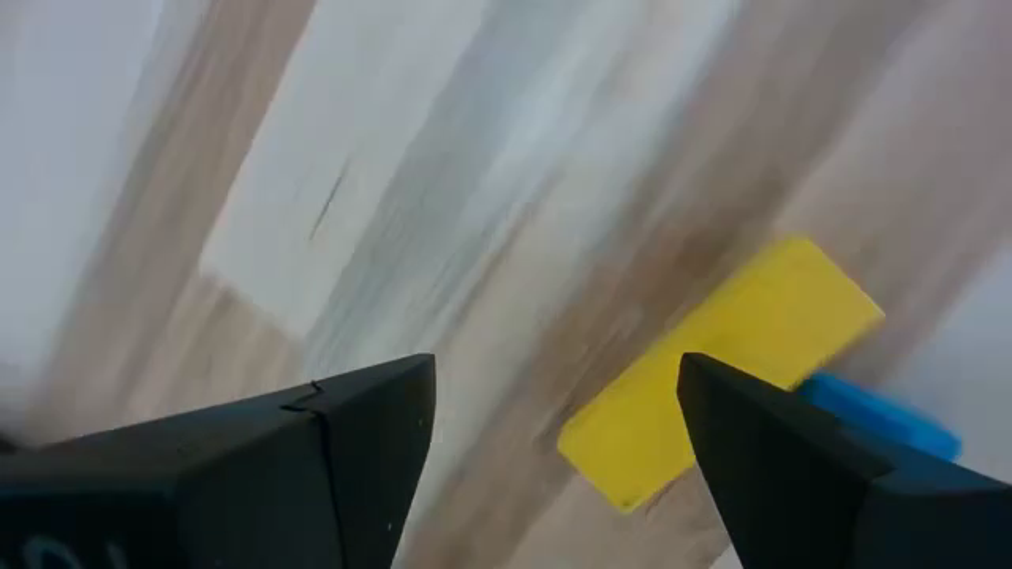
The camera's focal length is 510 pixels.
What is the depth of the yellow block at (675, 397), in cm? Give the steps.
Actual size ≈ 7.6 cm
Edges: (581, 471), (840, 270)
Size in pixels = sqrt((840 - 581)^2 + (471 - 270)^2) = 328 px
Distance from the camera = focal length * actual size / size in pixels = 510 * 7.6 / 328 = 11.8 cm
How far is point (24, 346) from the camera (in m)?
0.188
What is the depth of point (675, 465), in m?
0.125
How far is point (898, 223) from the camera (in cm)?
12.0
